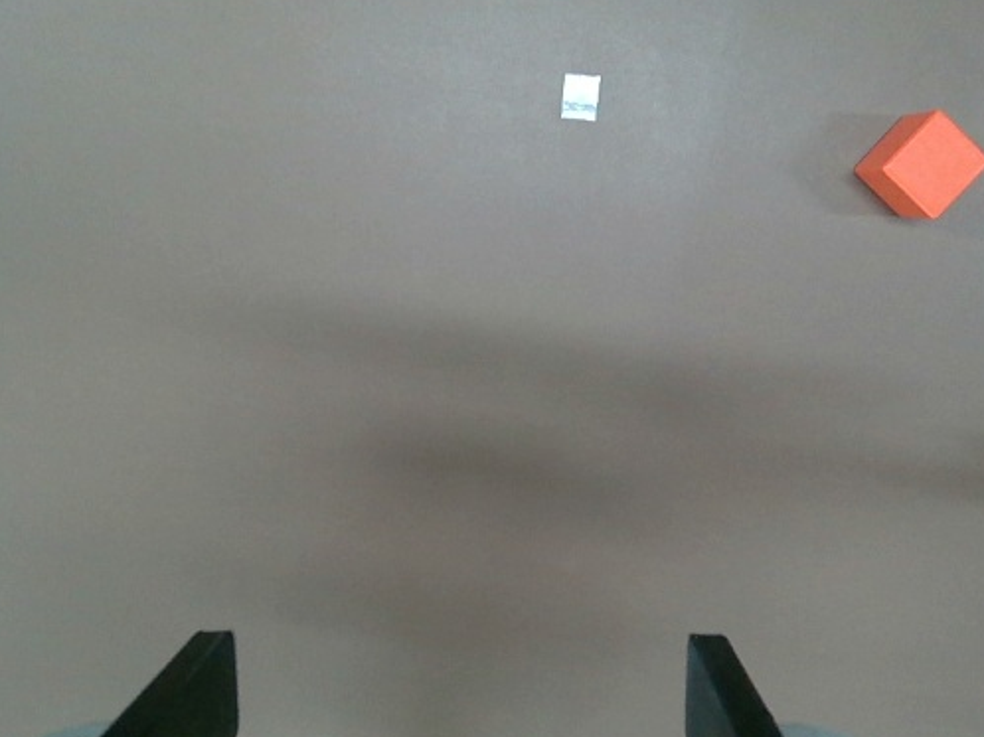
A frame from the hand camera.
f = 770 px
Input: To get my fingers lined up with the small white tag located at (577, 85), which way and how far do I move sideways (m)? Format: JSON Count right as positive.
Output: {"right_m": 0.055}
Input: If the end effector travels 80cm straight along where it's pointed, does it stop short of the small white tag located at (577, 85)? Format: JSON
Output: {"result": false}
